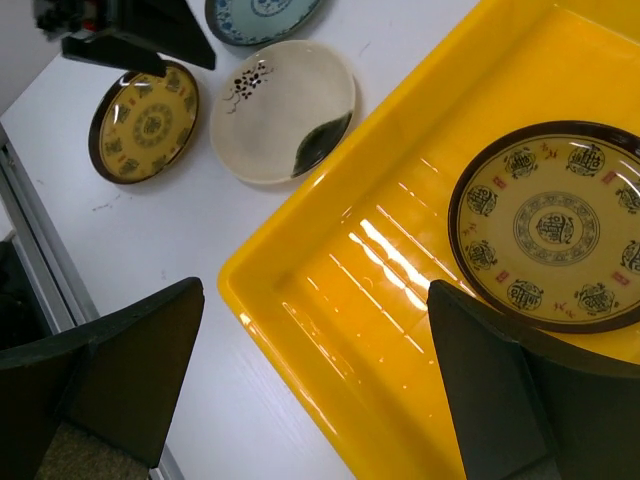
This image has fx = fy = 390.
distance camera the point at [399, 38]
around 36.6 centimetres
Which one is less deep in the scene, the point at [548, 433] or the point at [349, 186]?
the point at [548, 433]
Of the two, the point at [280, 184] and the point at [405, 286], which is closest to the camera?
the point at [405, 286]
